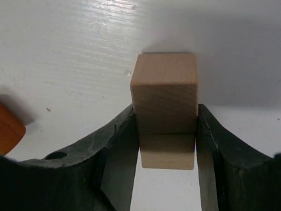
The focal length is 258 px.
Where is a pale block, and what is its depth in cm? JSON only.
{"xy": [164, 98], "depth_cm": 11.7}
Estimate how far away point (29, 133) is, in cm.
18.0
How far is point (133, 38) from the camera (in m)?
0.135
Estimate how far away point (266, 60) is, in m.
0.139
